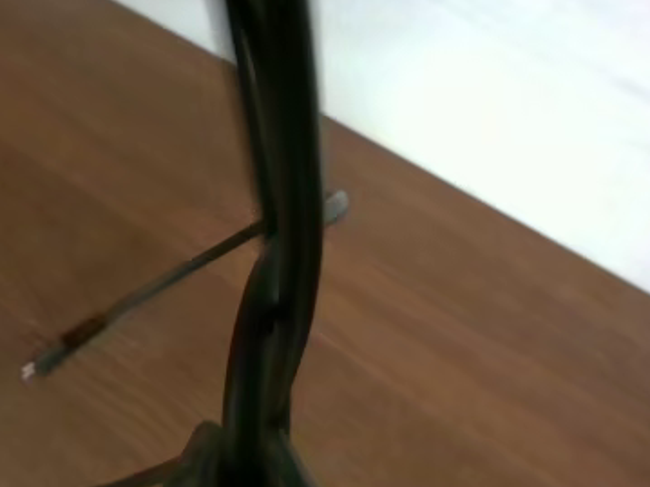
### At what distance from the camera does the point at <569, 238> appear? (Unit: meters)
0.402 m.

### Please tell me the depth of the point at <587, 288> as seen from the camera. (Unit: meters)
Roughly 0.395 m.

### Give an estimate of the distance between the point at <587, 288> and the point at <341, 46>. (Unit: meters)
Somewhere around 0.218 m.

